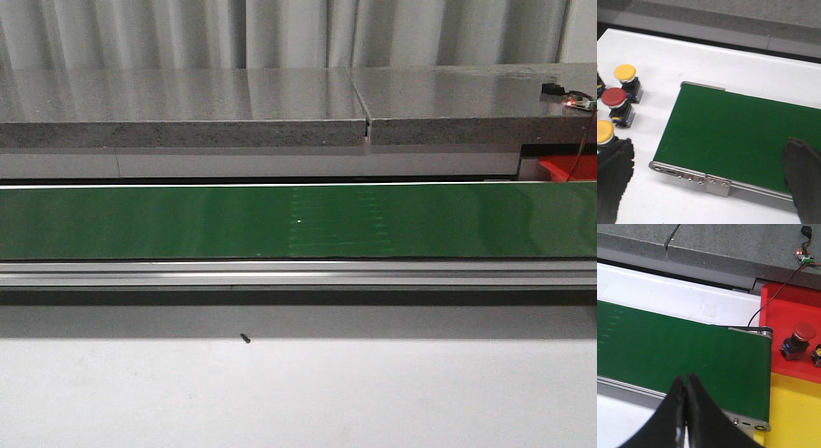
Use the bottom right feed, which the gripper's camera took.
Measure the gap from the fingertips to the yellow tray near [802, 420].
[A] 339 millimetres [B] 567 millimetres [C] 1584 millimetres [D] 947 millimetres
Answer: A
